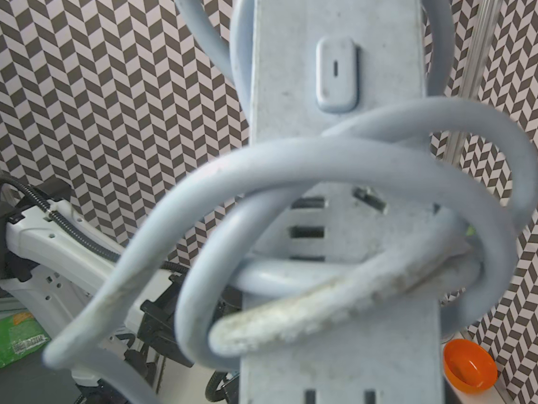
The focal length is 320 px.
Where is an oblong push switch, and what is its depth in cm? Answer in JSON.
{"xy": [336, 50], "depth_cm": 7.9}
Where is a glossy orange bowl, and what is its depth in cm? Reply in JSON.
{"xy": [471, 373], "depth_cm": 68.8}
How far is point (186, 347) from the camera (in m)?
0.071
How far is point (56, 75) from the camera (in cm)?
58.7
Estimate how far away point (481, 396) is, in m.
0.666
